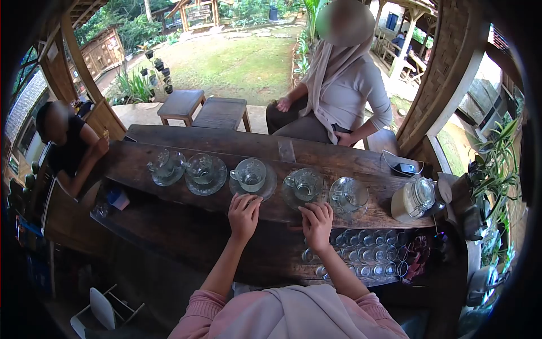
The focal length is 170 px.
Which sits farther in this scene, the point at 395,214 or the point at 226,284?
the point at 395,214

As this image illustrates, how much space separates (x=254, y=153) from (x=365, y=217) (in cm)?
51.3

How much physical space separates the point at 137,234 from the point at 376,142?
1.433 metres

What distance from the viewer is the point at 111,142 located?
59.8cm

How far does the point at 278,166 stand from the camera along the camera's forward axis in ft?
1.844

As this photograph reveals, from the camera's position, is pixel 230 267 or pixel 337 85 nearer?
pixel 230 267

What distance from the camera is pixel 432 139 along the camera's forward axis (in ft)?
2.404

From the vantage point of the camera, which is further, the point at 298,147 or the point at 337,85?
the point at 298,147

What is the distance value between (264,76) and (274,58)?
3.664 ft

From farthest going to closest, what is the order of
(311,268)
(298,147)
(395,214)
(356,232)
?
(298,147) > (356,232) > (311,268) > (395,214)

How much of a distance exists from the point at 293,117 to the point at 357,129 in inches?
15.55

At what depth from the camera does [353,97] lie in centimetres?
68.6

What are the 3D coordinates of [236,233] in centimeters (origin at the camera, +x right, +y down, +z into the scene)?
(-8.6, 18.3, 42.2)

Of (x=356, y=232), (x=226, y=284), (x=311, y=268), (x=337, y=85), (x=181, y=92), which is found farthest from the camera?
(x=181, y=92)

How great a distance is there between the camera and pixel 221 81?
10.197ft

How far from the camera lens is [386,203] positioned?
0.490 m

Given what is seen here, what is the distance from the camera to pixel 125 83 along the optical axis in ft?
8.845

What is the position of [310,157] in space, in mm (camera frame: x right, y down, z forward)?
(186, -24, 773)

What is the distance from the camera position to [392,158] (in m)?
0.795

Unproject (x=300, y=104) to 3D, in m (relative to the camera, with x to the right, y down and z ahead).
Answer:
(0.184, -0.343, 0.955)

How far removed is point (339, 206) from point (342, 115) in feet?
1.616

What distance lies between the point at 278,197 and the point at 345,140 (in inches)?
19.97

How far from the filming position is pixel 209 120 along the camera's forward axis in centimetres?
104.7
